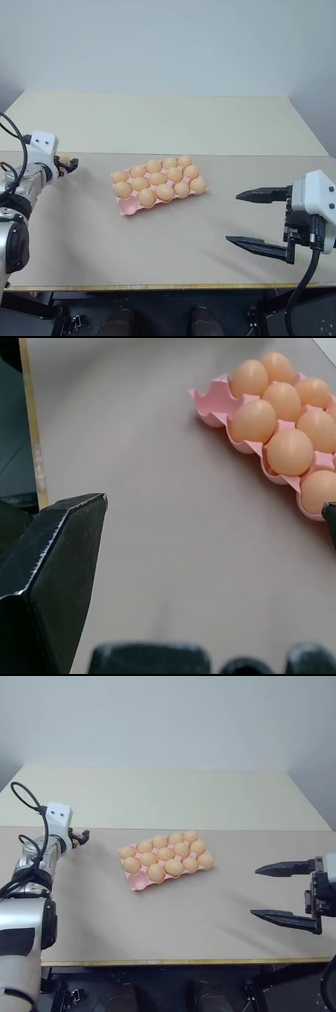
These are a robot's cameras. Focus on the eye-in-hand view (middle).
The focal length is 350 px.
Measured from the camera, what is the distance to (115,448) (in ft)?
1.052

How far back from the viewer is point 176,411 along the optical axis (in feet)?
1.171

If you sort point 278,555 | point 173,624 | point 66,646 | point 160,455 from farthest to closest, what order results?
point 160,455 → point 278,555 → point 173,624 → point 66,646

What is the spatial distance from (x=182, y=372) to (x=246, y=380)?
0.085m

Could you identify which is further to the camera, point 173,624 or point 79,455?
point 79,455

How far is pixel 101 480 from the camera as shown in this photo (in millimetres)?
299

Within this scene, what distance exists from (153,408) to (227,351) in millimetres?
150

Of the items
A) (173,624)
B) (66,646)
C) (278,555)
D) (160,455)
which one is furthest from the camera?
(160,455)

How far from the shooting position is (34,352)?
389 millimetres

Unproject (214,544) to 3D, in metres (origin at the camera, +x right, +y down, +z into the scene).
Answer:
(0.037, 0.030, 0.277)

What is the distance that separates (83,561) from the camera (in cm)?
8.3

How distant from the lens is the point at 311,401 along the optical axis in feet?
1.116

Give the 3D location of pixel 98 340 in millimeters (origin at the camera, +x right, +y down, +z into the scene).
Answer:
(-82, -196, 412)

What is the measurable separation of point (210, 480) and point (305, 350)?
0.280m

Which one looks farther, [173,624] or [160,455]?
[160,455]

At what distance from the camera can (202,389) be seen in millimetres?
382

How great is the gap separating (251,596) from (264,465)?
0.112 metres

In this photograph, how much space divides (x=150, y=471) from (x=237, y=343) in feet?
0.824

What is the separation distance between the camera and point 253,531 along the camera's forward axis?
288 millimetres

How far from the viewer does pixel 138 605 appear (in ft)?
0.797

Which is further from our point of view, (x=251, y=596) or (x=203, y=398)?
(x=203, y=398)

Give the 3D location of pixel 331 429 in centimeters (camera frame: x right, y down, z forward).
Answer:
(14.9, -7.0, 30.7)

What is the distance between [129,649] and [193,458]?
11.11 inches
